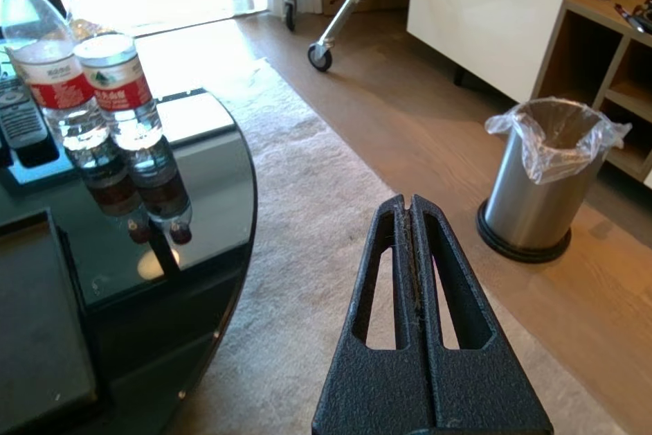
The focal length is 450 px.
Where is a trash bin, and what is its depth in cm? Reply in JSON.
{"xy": [563, 134], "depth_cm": 98.4}
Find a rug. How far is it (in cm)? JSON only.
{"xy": [240, 427], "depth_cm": 77.7}
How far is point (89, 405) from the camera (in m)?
0.363
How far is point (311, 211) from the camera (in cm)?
113.9
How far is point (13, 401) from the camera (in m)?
0.359
